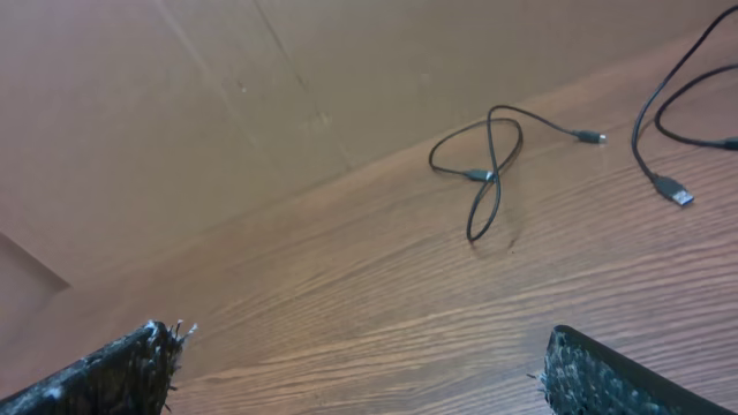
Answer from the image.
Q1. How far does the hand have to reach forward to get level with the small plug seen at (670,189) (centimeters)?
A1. Around 27.1 centimeters.

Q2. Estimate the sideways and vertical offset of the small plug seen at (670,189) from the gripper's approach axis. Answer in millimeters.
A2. 300 millimeters right / 67 millimeters down.

